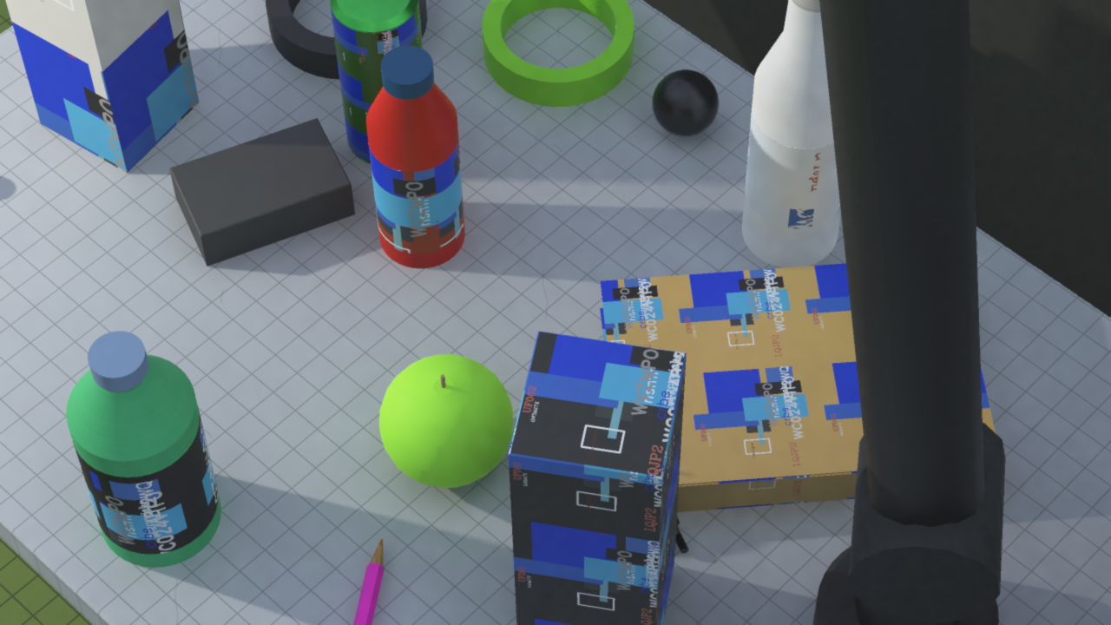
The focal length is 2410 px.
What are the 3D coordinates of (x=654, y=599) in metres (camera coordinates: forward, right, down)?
(1.251, 0.052, 0.149)

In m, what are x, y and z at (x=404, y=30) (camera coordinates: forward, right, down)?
(1.444, -0.091, -0.169)

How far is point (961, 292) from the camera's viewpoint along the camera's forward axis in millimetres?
1051

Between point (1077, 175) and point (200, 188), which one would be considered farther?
point (1077, 175)

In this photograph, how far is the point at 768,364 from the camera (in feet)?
4.639

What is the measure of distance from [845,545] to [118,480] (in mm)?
410

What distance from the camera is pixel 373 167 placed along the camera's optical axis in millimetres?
1437

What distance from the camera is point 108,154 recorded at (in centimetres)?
153.7

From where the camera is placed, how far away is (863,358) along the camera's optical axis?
1.102 meters

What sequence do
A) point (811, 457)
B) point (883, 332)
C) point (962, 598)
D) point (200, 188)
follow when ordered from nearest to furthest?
point (883, 332)
point (962, 598)
point (811, 457)
point (200, 188)

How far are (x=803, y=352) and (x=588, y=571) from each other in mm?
245

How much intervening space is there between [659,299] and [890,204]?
458mm

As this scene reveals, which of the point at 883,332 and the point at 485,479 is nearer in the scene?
the point at 883,332

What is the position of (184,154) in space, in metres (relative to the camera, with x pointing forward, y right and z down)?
(1.550, -0.238, -0.101)

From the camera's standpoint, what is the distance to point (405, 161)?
141.0cm

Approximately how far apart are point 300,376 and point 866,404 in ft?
1.423

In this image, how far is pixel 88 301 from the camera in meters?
1.482

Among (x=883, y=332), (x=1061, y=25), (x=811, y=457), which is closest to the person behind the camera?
(x=883, y=332)

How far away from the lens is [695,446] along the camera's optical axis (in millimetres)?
1381

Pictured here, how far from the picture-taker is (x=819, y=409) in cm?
139.5

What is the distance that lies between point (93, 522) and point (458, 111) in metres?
0.370

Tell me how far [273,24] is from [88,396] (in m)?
0.389
